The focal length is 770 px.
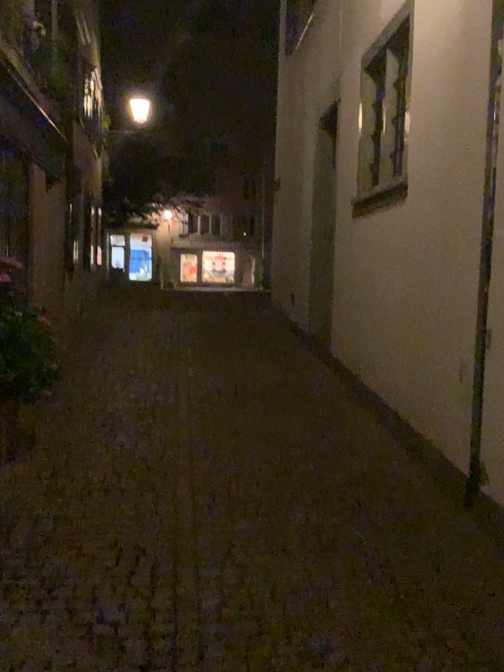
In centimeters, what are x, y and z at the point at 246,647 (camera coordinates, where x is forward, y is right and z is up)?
(285, -2, -114)

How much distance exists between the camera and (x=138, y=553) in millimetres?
3660

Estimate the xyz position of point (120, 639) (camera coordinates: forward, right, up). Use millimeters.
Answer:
(2910, -488, -1132)

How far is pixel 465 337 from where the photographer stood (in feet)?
13.5

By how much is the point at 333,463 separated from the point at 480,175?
1.99 m

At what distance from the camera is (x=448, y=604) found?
10.2 ft

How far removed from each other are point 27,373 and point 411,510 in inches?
98.1

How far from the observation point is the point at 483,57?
3.95 m

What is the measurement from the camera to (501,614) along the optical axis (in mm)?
3009

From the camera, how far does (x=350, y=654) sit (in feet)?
9.10

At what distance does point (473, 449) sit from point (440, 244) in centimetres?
127

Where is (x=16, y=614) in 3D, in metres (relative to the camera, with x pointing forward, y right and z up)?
(3.06, -0.92, -1.09)

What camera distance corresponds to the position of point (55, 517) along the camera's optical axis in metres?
4.01

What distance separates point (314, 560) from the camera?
11.7 ft

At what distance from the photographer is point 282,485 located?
4.52 metres
